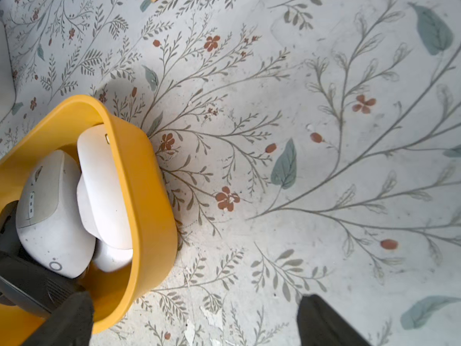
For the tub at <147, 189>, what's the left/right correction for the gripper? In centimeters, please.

Should be 3.9 centimeters left.

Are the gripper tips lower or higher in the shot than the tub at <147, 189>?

In the shot, the gripper tips appear lower than the tub at <147, 189>.

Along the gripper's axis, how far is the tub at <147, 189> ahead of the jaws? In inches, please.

4.1 inches or so.

